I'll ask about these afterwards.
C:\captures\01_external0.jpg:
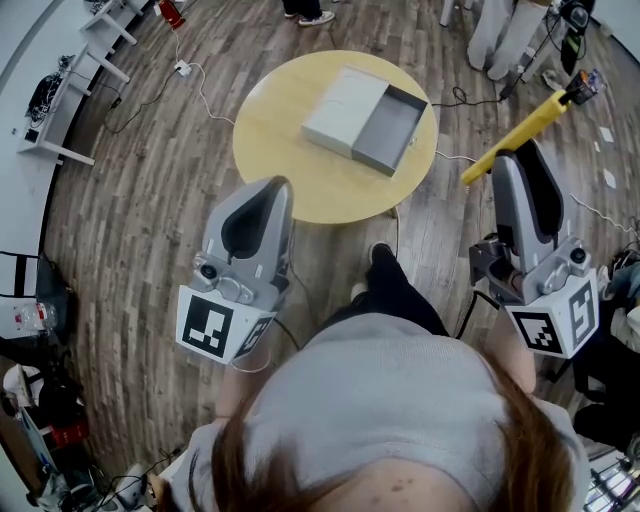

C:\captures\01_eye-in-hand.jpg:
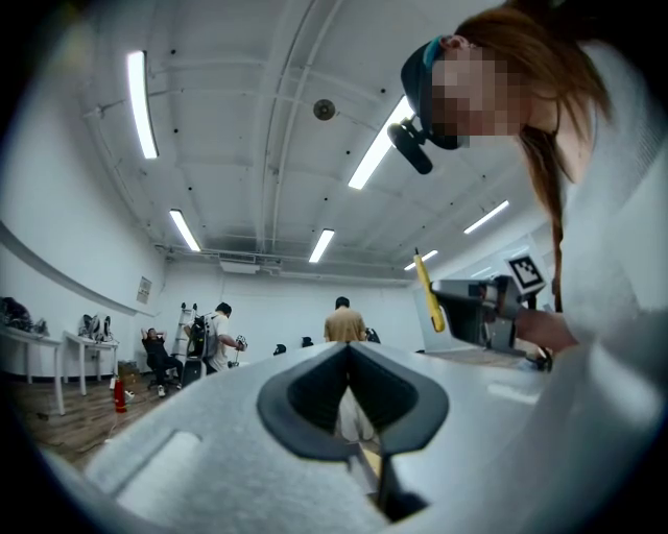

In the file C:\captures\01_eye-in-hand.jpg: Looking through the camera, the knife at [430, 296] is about 0.2 m away.
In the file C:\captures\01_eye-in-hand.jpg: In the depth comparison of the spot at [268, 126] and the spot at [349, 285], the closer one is the spot at [268, 126].
